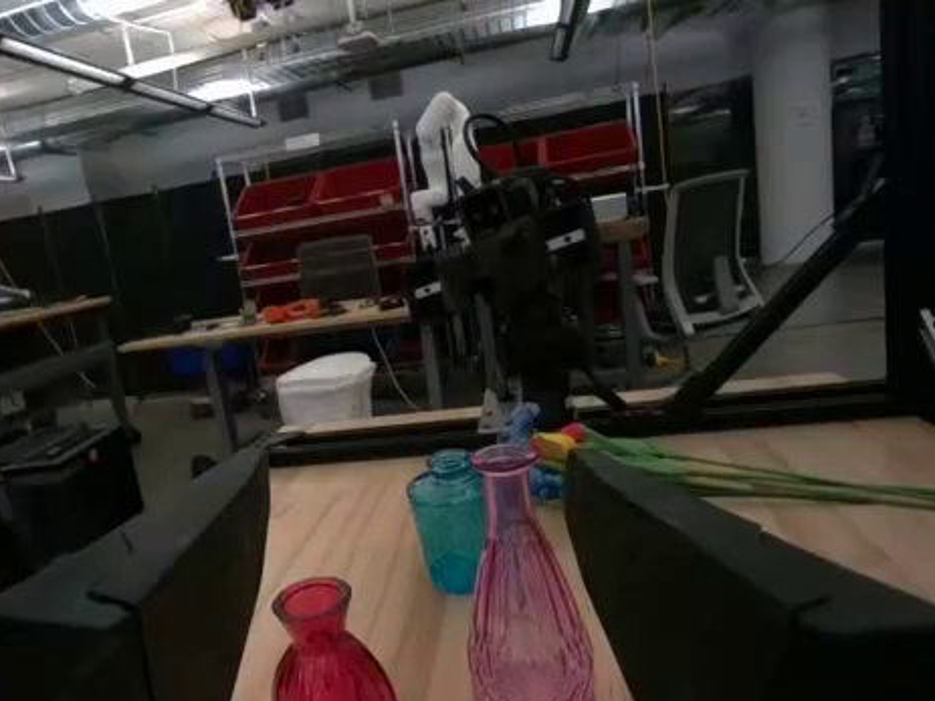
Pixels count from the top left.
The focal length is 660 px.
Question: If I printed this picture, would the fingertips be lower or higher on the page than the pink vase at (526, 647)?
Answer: In the picture, the fingertips appear higher than the pink vase at (526, 647).

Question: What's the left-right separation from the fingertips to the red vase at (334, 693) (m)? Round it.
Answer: I'd say 0.03 metres to the left.

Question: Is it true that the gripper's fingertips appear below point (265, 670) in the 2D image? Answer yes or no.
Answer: No.

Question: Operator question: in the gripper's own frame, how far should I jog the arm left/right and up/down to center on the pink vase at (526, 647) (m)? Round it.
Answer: You'd move 0.07 metres to the right and 0.20 metres down.

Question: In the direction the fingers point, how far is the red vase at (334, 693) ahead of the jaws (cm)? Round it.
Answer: Something like 13 centimetres.

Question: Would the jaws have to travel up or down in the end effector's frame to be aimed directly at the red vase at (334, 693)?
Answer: For pointing at the red vase at (334, 693), the required vertical shift in the end effector's frame is down.

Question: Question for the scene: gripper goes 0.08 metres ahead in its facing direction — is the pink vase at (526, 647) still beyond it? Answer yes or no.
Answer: yes

